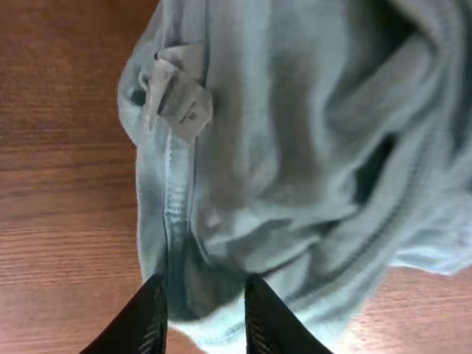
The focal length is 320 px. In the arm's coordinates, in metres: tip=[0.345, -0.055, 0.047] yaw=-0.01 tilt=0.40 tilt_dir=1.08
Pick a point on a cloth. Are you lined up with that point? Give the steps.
Cloth: at (381, 55)
Going straight down, the gripper lands at: (194, 264)
Offset right in the image ≈ 0.056 m
Offset up in the image ≈ 0.073 m
Image right, in the arm's axes = (cos(yaw), sin(yaw)) = (cos(-0.01), sin(-0.01)) = (1.000, -0.010)
Image up, in the arm's axes = (-sin(yaw), cos(yaw)) = (0.010, 1.000)
Move = offset right × image right + offset up × image up = 0.056 × (1.000, -0.010) + 0.073 × (0.010, 1.000) = (0.057, 0.072) m
Goal = tip + move = (0.345, -0.055) + (0.057, 0.072) = (0.402, 0.017) m
Length of the move = √(0.057² + 0.072²) = 0.092 m
Lined up (within 0.02 m)? 0.092 ≥ 0.02, so no
